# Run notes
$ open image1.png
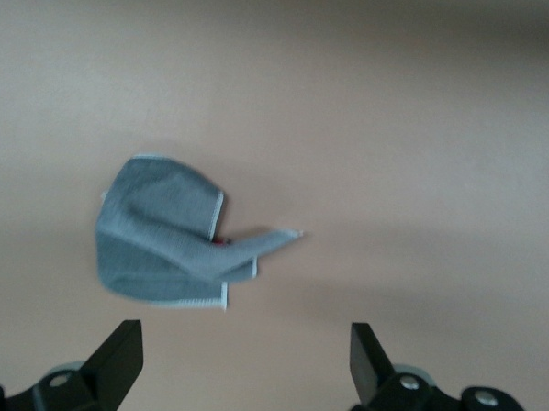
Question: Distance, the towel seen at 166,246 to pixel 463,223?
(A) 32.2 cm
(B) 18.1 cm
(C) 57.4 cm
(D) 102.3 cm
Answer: (A)

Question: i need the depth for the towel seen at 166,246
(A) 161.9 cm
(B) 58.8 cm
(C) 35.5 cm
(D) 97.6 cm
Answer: (C)

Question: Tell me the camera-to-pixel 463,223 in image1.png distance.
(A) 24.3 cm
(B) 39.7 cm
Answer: (B)

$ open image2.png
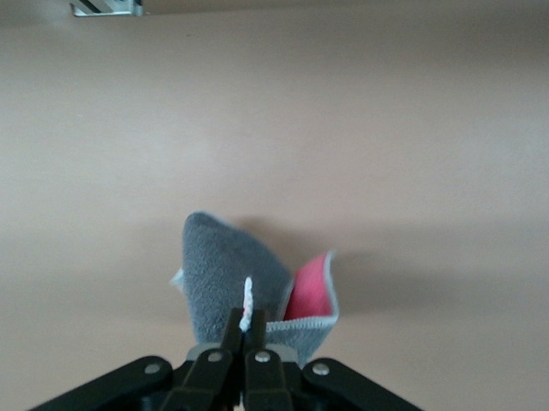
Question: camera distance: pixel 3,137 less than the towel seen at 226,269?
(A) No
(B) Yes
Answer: (A)

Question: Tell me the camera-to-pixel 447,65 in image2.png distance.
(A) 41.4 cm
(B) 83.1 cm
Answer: (A)

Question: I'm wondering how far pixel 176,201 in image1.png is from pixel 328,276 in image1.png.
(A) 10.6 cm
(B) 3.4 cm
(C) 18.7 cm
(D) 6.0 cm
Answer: (C)

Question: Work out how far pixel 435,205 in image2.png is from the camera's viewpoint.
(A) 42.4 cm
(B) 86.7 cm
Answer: (A)

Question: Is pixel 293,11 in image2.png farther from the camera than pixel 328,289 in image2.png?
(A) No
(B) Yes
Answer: (B)

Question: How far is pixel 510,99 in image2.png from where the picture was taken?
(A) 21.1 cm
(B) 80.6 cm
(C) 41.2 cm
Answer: (C)

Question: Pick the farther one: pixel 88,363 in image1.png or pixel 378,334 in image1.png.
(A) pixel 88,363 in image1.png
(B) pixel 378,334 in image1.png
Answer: (B)

